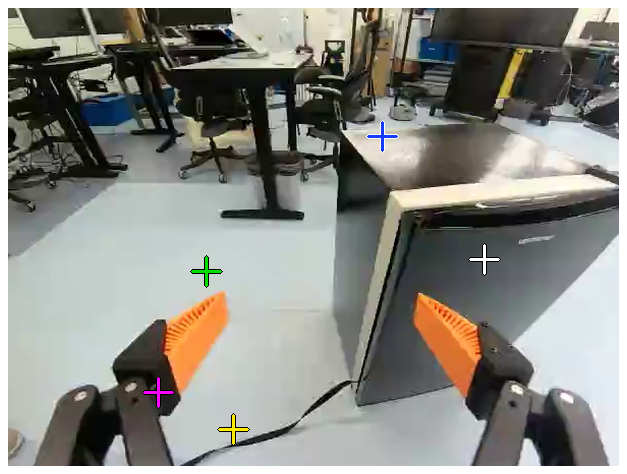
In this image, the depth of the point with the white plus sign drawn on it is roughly 401 mm.
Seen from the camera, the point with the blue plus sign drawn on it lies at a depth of 597 mm.
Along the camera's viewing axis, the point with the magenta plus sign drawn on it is 110 mm out.
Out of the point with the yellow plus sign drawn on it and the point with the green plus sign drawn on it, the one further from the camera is the point with the green plus sign drawn on it.
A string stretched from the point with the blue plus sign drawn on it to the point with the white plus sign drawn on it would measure 365 mm.
